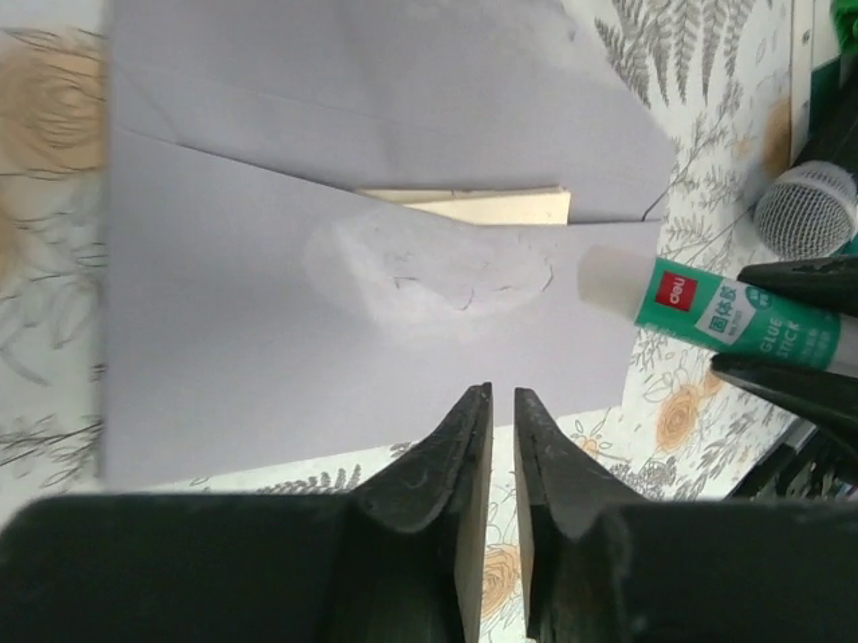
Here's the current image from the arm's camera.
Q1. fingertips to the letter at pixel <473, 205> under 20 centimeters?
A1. Yes.

